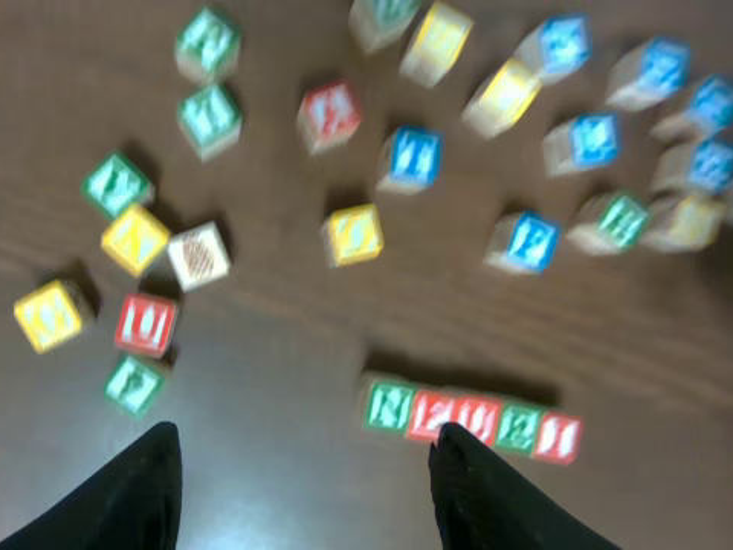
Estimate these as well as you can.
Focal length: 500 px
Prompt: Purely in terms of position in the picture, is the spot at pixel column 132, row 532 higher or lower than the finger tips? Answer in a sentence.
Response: The spot at pixel column 132, row 532 is lower in the picture.

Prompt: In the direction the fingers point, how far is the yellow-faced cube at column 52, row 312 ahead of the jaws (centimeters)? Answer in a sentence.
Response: The axial distance from the jaws to the yellow-faced cube at column 52, row 312 is 18.2 centimeters.

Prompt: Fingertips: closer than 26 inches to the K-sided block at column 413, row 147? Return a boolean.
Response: True

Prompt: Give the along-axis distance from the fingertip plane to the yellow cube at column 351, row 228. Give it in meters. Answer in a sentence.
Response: The axial distance from the jaws to the yellow cube at column 351, row 228 is 0.228 meters.

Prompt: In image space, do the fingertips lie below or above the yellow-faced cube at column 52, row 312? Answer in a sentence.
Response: In the camera image, the fingertips are below the yellow-faced cube at column 52, row 312.

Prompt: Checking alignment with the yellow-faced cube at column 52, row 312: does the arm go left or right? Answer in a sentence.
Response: From the hand's current position, the yellow-faced cube at column 52, row 312 is to the left.

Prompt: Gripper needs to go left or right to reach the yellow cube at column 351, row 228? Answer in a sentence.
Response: The yellow cube at column 351, row 228 is positioned to the gripper's right.

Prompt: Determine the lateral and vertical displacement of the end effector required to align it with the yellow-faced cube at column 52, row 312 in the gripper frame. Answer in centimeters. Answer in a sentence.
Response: To center the yellow-faced cube at column 52, row 312 on the tool axis, the gripper moves 14.8 centimeters to the left and 7.6 centimeters down.

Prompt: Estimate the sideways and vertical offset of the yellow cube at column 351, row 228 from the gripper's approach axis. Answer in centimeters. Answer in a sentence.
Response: The in-plane displacement from the gripper axis to the yellow cube at column 351, row 228 amounts to 3.2 centimeters to the right and 4.1 centimeters down.

